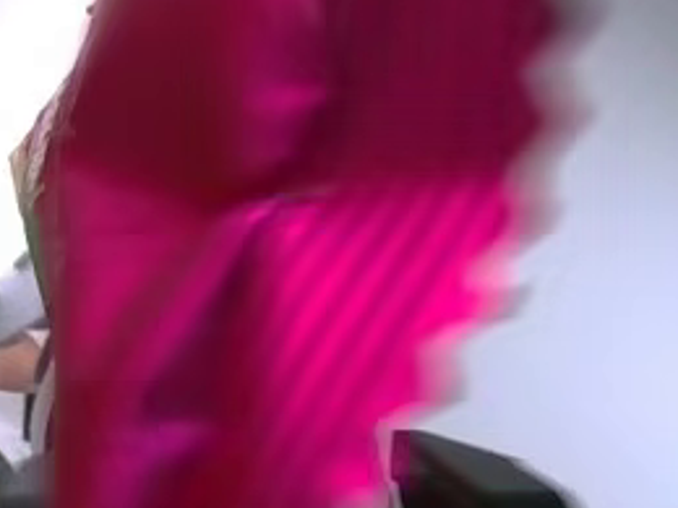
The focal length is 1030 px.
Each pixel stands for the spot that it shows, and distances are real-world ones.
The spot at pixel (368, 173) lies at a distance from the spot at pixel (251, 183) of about 0.8 centimeters.
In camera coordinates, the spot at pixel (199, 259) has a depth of 6.2 centimeters.
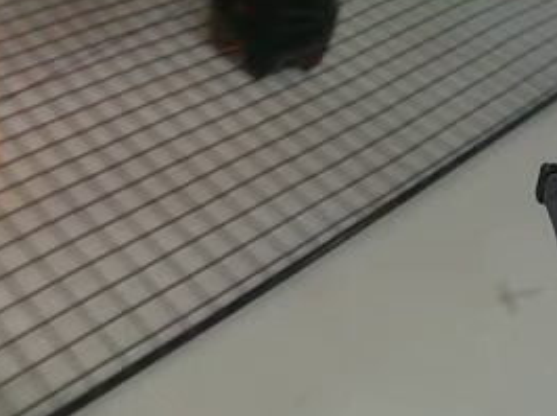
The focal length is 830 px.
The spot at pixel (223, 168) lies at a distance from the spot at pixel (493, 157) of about 11.9 centimeters.
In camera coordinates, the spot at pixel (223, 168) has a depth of 33.8 centimeters.
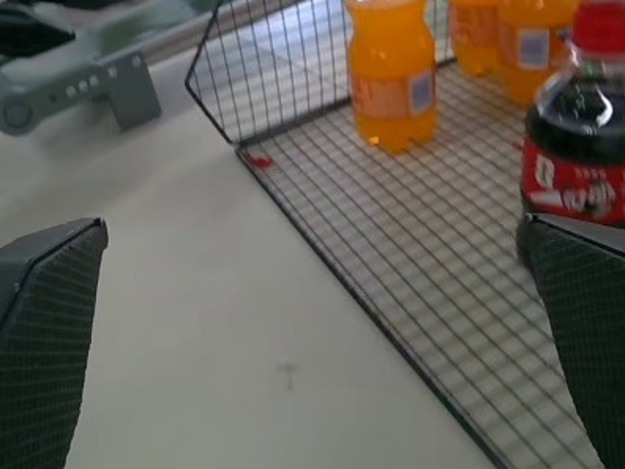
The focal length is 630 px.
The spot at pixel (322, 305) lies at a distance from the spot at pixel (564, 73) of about 17.8 centimeters.
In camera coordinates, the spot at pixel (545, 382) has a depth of 31.8 centimeters.
